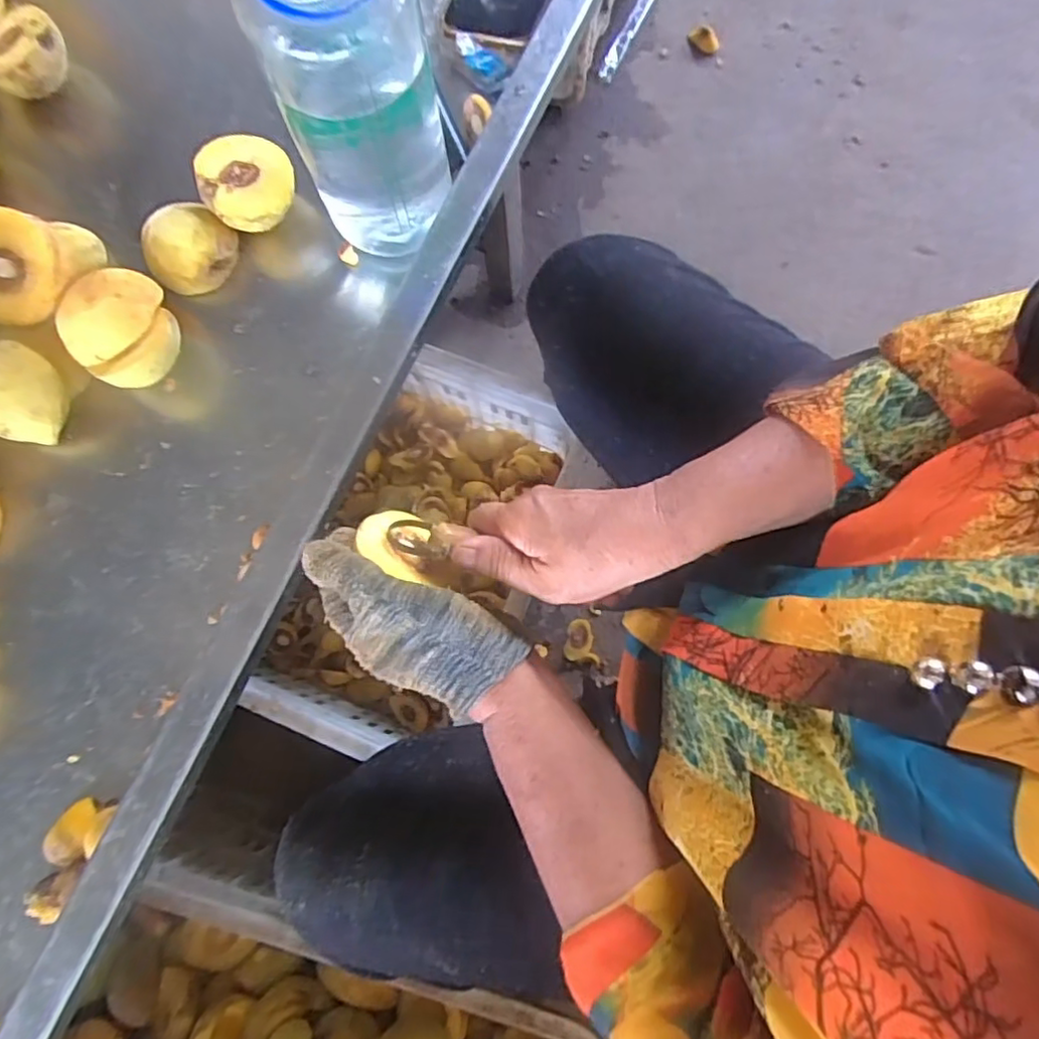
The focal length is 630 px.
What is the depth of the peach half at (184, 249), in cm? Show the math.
Opposite edges: (141, 248), (239, 248)
Actual size ≈ 7.1 cm
Size in pixels = 239 - 141 = 98 px
Distance from the camera = focal length × actual size / size in pixels = 630 × 7.1 / 98 = 45.6 cm
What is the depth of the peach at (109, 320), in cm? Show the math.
Opposite edges: (55, 327), (180, 327)
Actual size ≈ 8.6 cm
Size in pixels = 180 - 55 = 125 px
Distance from the camera = focal length × actual size / size in pixels = 630 × 8.6 / 125 = 43.3 cm
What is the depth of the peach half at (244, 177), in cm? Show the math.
Opposite edges: (195, 182), (295, 182)
Actual size ≈ 7.2 cm
Size in pixels = 295 - 195 = 100 px
Distance from the camera = focal length × actual size / size in pixels = 630 × 7.2 / 100 = 45.4 cm
